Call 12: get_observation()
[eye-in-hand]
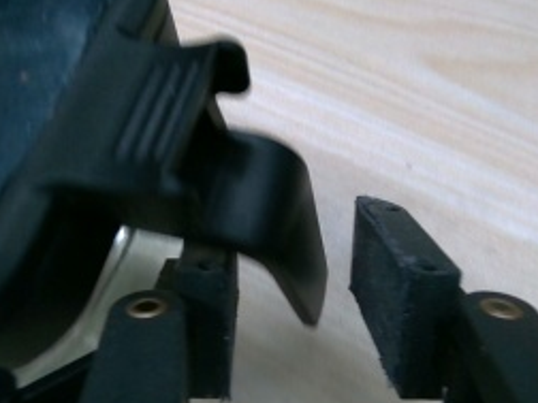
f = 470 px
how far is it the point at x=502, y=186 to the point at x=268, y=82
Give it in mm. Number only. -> 87
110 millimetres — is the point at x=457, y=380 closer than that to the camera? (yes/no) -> Yes
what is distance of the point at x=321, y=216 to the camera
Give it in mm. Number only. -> 145
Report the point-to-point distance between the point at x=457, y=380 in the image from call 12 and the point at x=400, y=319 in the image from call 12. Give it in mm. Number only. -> 12
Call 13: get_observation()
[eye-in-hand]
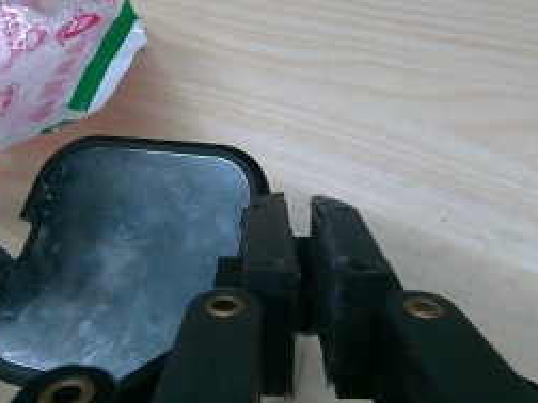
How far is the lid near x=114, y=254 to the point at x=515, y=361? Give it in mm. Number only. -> 147
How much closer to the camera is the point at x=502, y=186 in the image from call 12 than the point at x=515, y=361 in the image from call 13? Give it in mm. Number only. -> 24
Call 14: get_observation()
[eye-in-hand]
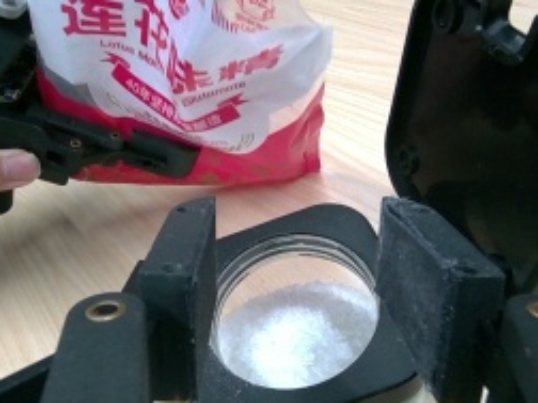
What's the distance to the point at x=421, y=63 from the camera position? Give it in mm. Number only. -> 139
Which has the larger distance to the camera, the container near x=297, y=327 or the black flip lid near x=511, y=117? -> container
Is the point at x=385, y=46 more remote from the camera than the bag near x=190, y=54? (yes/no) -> Yes
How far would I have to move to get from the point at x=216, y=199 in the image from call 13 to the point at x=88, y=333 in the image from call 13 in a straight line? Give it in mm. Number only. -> 47
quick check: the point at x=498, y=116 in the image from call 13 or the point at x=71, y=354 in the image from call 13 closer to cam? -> point at x=71, y=354 in the image from call 13
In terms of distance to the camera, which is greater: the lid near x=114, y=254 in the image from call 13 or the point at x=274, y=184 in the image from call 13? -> point at x=274, y=184 in the image from call 13
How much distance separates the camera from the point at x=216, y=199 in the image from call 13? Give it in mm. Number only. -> 110
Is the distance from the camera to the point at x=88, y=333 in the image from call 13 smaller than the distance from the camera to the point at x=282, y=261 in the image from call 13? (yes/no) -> No
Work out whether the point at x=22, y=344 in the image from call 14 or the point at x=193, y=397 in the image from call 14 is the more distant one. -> point at x=22, y=344 in the image from call 14
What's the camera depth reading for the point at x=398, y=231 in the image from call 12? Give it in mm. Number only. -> 86
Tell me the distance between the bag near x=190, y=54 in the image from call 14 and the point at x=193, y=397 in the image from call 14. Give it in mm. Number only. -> 136
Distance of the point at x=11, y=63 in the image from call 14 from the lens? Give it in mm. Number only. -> 208
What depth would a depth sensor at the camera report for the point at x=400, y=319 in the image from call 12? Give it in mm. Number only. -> 74
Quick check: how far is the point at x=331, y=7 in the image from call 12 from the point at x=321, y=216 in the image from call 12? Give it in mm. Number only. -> 94
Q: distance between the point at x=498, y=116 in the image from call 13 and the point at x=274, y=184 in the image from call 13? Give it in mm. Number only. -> 107
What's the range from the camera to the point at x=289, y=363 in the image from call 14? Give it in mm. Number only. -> 150
